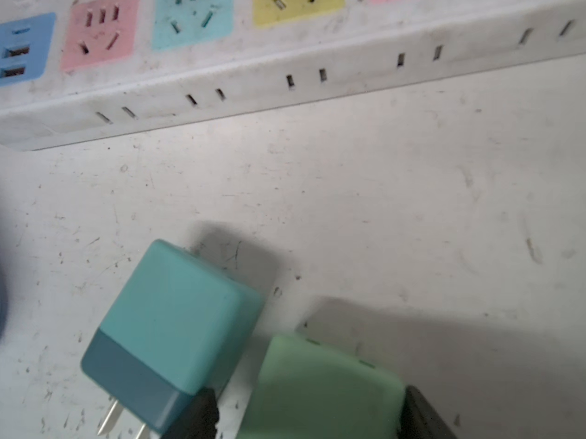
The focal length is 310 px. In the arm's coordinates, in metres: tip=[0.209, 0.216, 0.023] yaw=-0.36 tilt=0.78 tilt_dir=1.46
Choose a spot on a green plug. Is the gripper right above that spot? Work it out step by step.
Green plug: pixel (321, 414)
Going straight down, the gripper lands at: (303, 403)
Error right in the picture ≈ 0.007 m
Error up in the picture ≈ 0.001 m
Picture right, in the arm's axes = (cos(yaw), sin(yaw)) = (cos(-0.36), sin(-0.36)) = (0.936, -0.352)
Picture up, in the arm's axes = (-sin(yaw), cos(yaw)) = (0.352, 0.936)
Move = error right × picture right + error up × picture up = 0.007 × (0.936, -0.352) + 0.001 × (0.352, 0.936) = (0.007, -0.002) m
New position = tip + move = (0.209, 0.216) + (0.007, -0.002) = (0.216, 0.214) m
Length of the move = √(0.007² + (-0.002)²) = 0.007 m
Lined up (within 0.02 m)? 0.007 < 0.02, so yes
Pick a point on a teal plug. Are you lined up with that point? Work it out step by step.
Teal plug: pixel (177, 327)
Going straight down, the gripper lands at: (303, 403)
Error right in the picture ≈ -0.037 m
Error up in the picture ≈ 0.021 m
Picture right, in the arm's axes = (cos(yaw), sin(yaw)) = (cos(-0.36), sin(-0.36)) = (0.936, -0.352)
Picture up, in the arm's axes = (-sin(yaw), cos(yaw)) = (0.352, 0.936)
Move = error right × picture right + error up × picture up = -0.037 × (0.936, -0.352) + 0.021 × (0.352, 0.936) = (-0.027, 0.033) m
New position = tip + move = (0.209, 0.216) + (-0.027, 0.033) = (0.182, 0.249) m
Length of the move = √((-0.027)² + 0.033²) = 0.043 m
Lined up (within 0.02 m)? 0.043 ≥ 0.02, so no
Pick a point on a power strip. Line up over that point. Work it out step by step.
Power strip: pixel (297, 62)
Going straight down, the gripper lands at: (303, 403)
Error right in the picture ≈ 0.001 m
Error up in the picture ≈ 0.108 m
Picture right, in the arm's axes = (cos(yaw), sin(yaw)) = (cos(-0.36), sin(-0.36)) = (0.936, -0.352)
Picture up, in the arm's axes = (-sin(yaw), cos(yaw)) = (0.352, 0.936)
Move = error right × picture right + error up × picture up = 0.001 × (0.936, -0.352) + 0.108 × (0.352, 0.936) = (0.039, 0.101) m
New position = tip + move = (0.209, 0.216) + (0.039, 0.101) = (0.248, 0.317) m
Length of the move = √(0.039² + 0.101²) = 0.108 m
Already lined up (within 0.02 m)? 0.108 ≥ 0.02, so no
